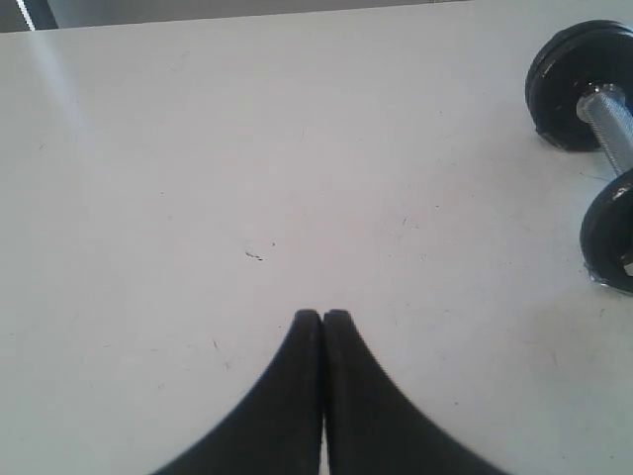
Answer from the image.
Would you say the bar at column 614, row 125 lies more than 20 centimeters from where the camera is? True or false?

true

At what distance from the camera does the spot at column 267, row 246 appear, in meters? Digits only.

0.318

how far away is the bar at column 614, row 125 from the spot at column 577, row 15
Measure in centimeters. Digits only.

37.0

